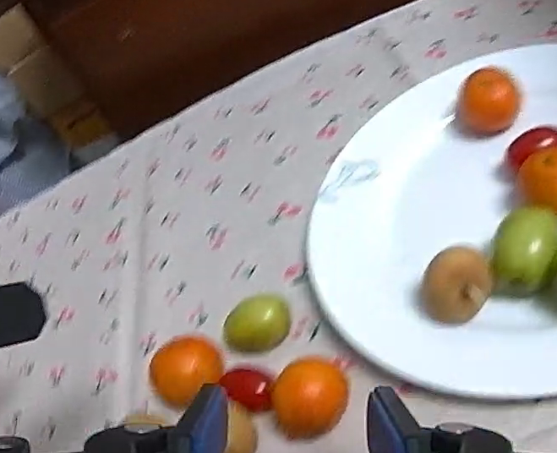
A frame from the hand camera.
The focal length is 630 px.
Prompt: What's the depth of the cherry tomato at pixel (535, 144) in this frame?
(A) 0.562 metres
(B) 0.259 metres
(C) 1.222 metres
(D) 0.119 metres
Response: B

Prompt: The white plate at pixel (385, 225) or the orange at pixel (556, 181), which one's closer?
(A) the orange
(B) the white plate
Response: A

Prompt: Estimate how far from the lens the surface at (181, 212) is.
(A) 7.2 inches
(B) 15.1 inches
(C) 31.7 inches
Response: B

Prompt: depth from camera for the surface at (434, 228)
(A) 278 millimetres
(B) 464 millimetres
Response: A

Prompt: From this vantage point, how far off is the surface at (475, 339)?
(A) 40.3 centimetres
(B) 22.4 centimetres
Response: B

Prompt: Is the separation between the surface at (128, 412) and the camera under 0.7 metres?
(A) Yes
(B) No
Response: A

